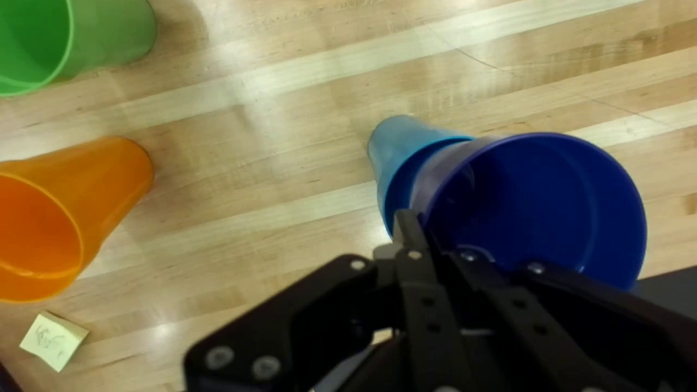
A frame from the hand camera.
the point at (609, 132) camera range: 40.8 cm
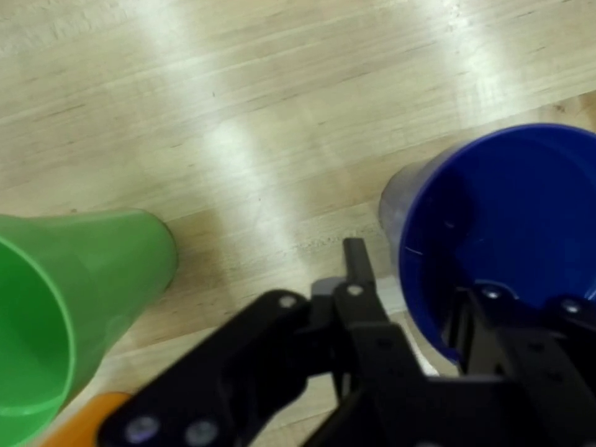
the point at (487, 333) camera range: 10.6 cm
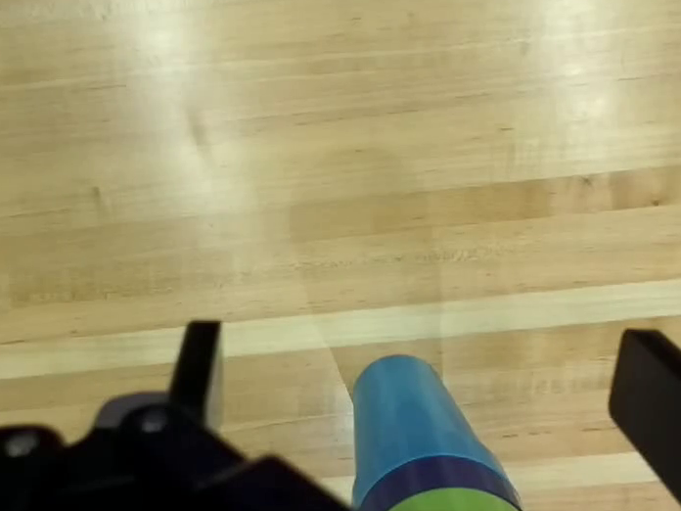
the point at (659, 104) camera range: 47.2 cm
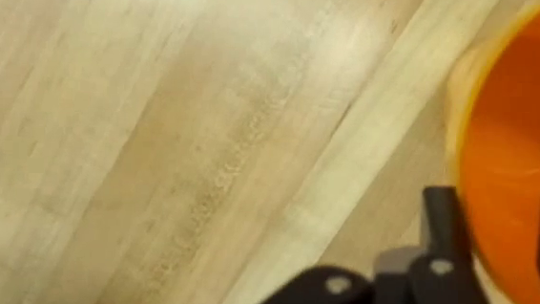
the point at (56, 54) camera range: 34.0 cm
